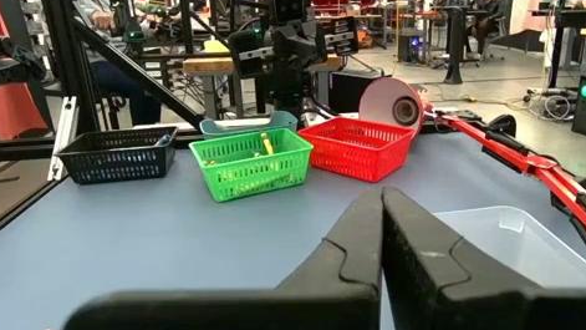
From the image, the width of the green basket seen at column 243, row 174 is estimated at 0.138 m.
The estimated distance from the green basket seen at column 243, row 174 to the black basket seen at column 116, row 156 is 0.207 m.
